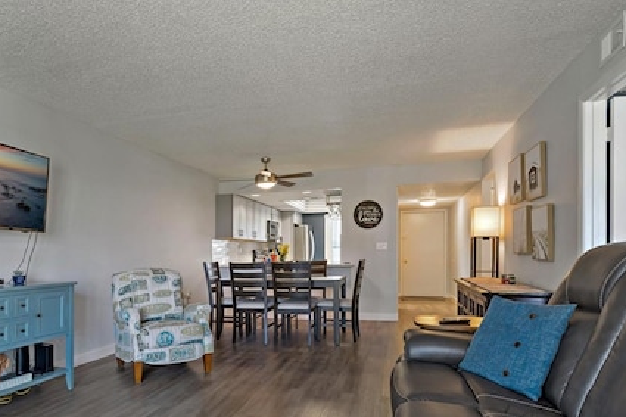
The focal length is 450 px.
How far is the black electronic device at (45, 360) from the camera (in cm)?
344.5
